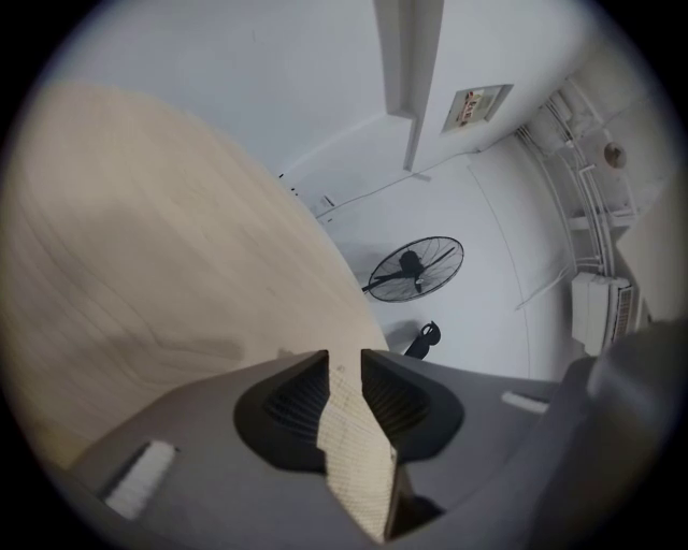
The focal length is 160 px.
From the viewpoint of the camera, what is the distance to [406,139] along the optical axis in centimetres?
90.4

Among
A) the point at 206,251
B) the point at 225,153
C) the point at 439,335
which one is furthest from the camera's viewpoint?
the point at 439,335

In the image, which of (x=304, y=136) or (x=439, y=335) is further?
(x=439, y=335)

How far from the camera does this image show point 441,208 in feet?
4.55

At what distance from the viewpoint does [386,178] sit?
1.30 m

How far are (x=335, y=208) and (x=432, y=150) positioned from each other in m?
1.01

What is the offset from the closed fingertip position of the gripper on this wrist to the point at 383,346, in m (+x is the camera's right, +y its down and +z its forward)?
(0.114, 0.206, 0.427)

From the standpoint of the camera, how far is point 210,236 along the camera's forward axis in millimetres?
138

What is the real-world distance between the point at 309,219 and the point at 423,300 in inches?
57.00

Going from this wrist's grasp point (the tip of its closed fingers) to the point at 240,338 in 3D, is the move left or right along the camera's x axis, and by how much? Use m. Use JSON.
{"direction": "left", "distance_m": 0.107}

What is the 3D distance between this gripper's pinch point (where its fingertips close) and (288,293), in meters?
0.15

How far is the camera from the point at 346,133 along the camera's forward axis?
0.77m

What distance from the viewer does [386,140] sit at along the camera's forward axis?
88.2 centimetres

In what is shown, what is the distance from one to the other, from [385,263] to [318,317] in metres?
0.79

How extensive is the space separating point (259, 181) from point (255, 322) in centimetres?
28.5

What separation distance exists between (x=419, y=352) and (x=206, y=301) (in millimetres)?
1422

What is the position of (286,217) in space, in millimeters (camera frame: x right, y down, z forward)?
(-132, -119, 323)

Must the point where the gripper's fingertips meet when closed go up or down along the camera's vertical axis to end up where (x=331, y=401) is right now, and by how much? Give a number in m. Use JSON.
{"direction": "down", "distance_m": 0.114}

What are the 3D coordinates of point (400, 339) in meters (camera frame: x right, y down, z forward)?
(0.558, 0.721, 1.629)

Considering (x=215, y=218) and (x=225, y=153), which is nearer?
(x=215, y=218)

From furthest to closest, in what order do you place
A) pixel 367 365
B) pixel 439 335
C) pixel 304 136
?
pixel 439 335
pixel 304 136
pixel 367 365

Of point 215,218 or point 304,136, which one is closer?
point 215,218

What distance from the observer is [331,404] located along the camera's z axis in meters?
0.17

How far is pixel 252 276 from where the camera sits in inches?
6.86

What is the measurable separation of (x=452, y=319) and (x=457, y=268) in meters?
0.65

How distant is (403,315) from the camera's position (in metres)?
1.59

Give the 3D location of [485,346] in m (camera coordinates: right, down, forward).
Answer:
(1.554, 0.835, 1.424)
